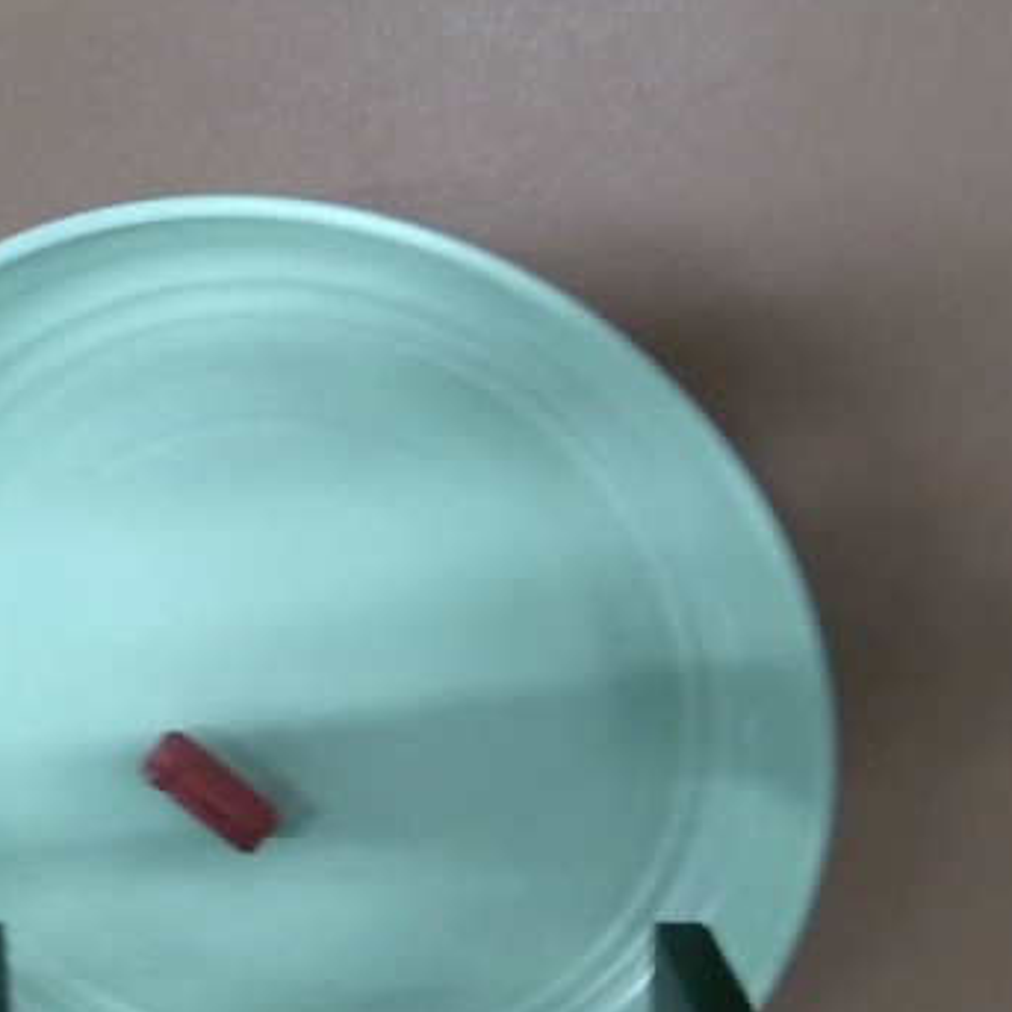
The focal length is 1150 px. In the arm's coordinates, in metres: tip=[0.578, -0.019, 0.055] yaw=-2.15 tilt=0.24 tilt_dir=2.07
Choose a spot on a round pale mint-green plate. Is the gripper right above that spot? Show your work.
Round pale mint-green plate: pixel (293, 485)
Where the gripper would land: (385, 756)
Gap right in the picture ~ -0.016 m
Gap up in the picture ~ 0.053 m
Picture right, in the arm's axes = (cos(yaw), sin(yaw)) = (cos(-2.15), sin(-2.15)) = (-0.547, -0.837)
Picture up, in the arm's axes = (-sin(yaw), cos(yaw)) = (0.837, -0.547)
Move = gap right * picture right + gap up * picture up = -0.016 * (-0.547, -0.837) + 0.053 * (0.837, -0.547) = (0.053, -0.016) m
Goal = tip + move = (0.578, -0.019) + (0.053, -0.016) = (0.631, -0.035) m
Length of the move = sqrt(0.053**2 + (-0.016)**2) = 0.055 m
Lined up (within 0.02 m)? 0.055 >= 0.02, so no
